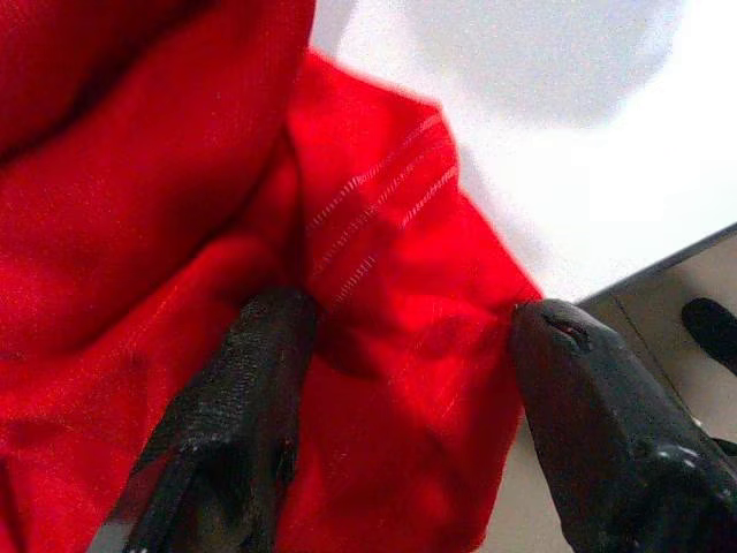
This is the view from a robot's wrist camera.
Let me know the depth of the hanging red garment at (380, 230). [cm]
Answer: 10.0 centimetres
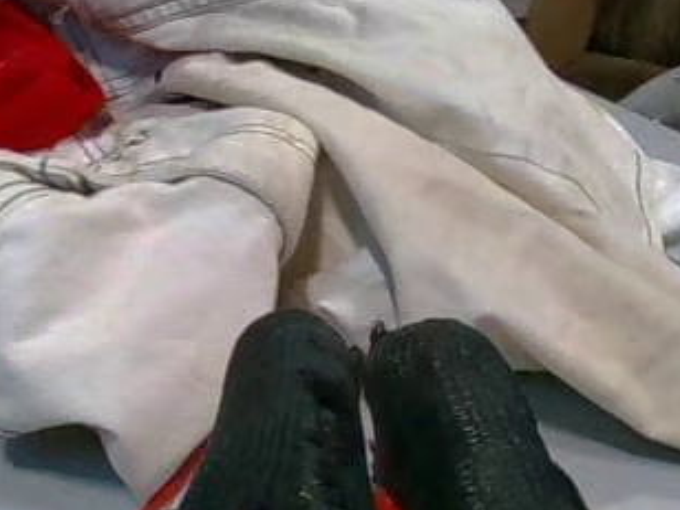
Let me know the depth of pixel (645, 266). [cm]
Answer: 37.9 centimetres
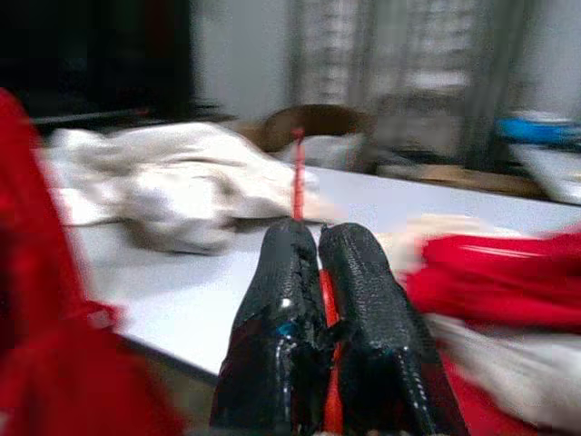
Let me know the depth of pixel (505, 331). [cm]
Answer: 32.5 centimetres
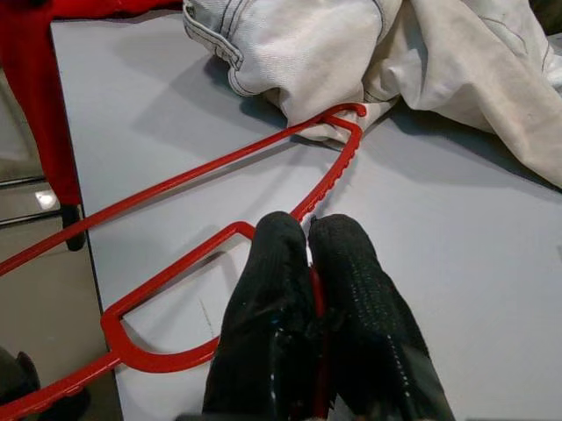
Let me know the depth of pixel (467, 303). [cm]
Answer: 21.1 centimetres
